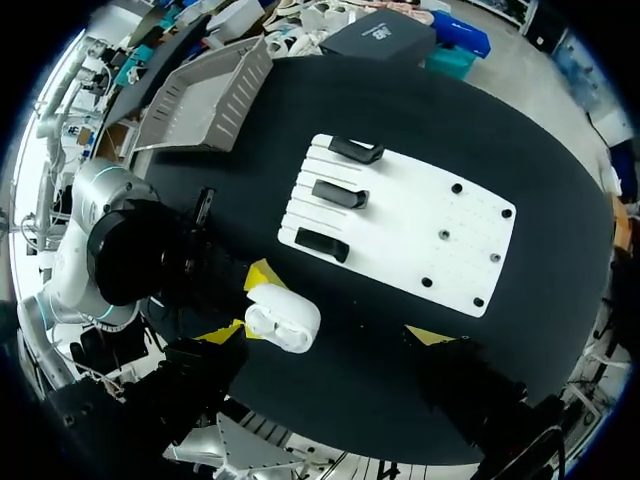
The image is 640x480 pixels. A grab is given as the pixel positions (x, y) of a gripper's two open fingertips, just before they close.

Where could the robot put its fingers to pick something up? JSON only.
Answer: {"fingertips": [[320, 259], [331, 227]]}

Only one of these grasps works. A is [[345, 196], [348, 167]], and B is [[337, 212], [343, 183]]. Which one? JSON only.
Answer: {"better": "B", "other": "finger_hits_object"}

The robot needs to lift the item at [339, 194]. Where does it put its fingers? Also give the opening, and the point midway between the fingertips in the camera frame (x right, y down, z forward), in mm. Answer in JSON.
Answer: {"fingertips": [[337, 214], [348, 182]], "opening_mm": 43, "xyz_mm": [22, -64, 249]}

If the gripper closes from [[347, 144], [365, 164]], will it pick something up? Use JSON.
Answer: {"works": false, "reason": "too_narrow"}

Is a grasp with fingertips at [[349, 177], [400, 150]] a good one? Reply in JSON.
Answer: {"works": true}

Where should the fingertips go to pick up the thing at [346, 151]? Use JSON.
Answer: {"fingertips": [[352, 169], [363, 140]]}

